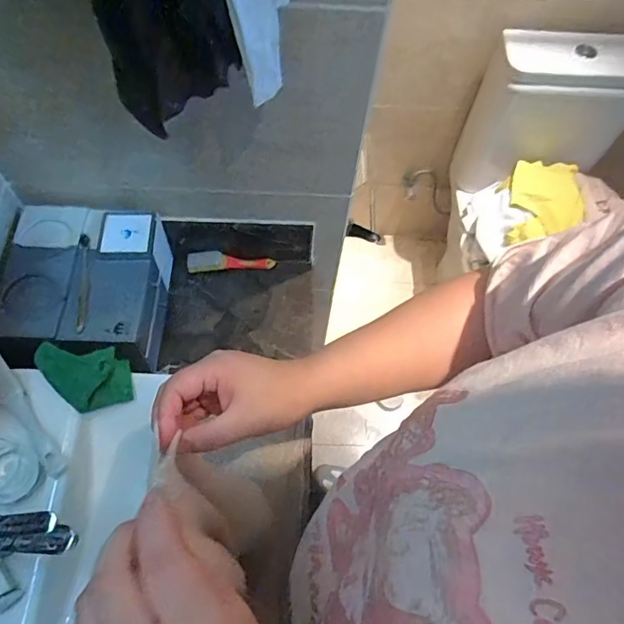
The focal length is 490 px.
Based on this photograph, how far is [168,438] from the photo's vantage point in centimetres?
35.2

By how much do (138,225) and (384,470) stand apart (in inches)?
25.99

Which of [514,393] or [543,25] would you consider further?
[543,25]

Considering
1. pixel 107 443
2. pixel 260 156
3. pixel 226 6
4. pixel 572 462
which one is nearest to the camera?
pixel 572 462

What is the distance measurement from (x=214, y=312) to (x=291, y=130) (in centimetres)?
35.6

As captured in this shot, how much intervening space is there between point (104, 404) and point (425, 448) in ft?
1.792

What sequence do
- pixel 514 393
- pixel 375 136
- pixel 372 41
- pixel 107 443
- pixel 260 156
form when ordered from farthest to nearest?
pixel 375 136 → pixel 260 156 → pixel 107 443 → pixel 372 41 → pixel 514 393

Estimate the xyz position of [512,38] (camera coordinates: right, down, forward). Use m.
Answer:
(0.455, -0.618, 1.180)

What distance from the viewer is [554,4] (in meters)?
1.197

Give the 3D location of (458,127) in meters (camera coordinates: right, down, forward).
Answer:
(0.430, -0.539, 1.507)

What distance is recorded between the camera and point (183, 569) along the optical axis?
0.223 m

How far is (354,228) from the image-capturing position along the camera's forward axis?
1015mm

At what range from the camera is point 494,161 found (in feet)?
4.918

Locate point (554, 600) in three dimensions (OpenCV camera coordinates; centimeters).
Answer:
(10.4, 12.4, 20.5)

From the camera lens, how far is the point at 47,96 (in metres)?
0.683

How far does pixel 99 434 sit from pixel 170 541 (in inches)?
20.90

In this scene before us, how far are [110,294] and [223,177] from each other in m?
0.261

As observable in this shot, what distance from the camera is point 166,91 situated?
0.565 metres

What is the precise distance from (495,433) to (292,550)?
411mm

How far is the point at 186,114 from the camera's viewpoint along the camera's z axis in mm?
715

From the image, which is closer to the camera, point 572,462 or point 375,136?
point 572,462

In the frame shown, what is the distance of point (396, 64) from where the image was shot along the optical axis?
1.311 meters
